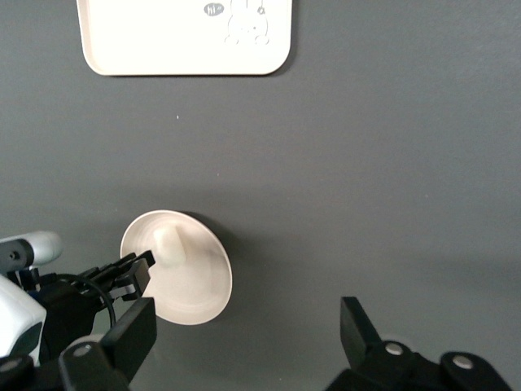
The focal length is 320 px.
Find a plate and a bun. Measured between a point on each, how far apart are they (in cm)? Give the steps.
Plate: at (191, 290), depth ~ 52.4 cm
Bun: at (169, 245), depth ~ 51.0 cm
Gap in the image plane ~ 8.3 cm
Depth gap = 52.4 - 51.0 = 1.4 cm
Straight-line distance = sqrt(gap in the image plane**2 + depth gap**2) = sqrt(8.3**2 + 1.4**2) = 8.4 cm
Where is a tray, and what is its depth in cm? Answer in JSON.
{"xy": [183, 37], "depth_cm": 41.9}
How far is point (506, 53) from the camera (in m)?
0.336
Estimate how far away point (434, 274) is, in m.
0.420
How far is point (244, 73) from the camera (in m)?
0.408
